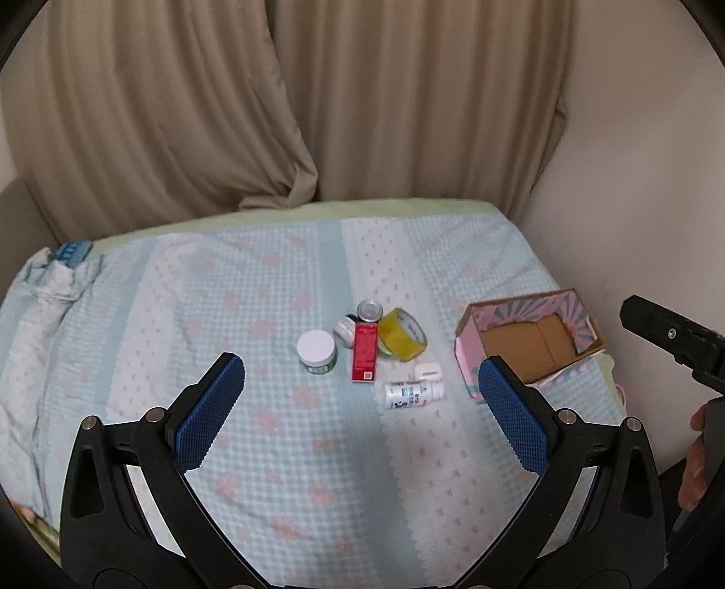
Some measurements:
In the frame, which way do you look from the bed cover at <331, 490> to find the silver-topped can at <368, 309>: down or up?
Up.

Assuming the bed cover at <331, 490> stays put, should the tape at <401, 334> be carried down or up in the picture to reach it?
Down.

Would a robot that picked up the bed cover at <331, 490> and carried it to the silver-topped can at <368, 309> need to move it farther from the camera or closer to the camera?
Farther.

